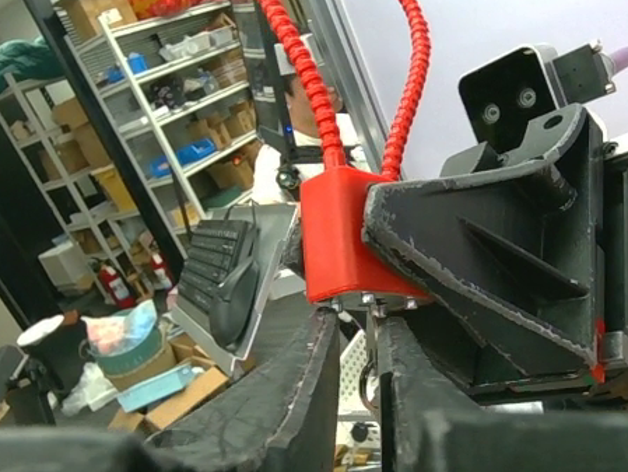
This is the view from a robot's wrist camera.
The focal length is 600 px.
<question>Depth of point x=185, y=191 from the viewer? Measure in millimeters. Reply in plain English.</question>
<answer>The distance between the lens and point x=185, y=191 is 4430 mm.</answer>
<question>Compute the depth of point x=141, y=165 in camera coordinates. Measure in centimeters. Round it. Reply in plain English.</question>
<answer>Measured from the camera, point x=141, y=165 is 450 cm away.</answer>
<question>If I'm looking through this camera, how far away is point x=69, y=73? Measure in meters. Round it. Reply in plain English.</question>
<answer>The range from the camera to point x=69, y=73 is 4.25 m.</answer>
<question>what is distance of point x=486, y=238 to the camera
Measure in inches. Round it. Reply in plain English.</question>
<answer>Point x=486, y=238 has a depth from the camera of 6 in.</answer>
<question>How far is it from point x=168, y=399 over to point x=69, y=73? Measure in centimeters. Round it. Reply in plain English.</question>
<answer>In the real scene, point x=168, y=399 and point x=69, y=73 are separated by 248 cm, point to point.</answer>
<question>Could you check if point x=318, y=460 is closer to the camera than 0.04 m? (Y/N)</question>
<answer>N</answer>
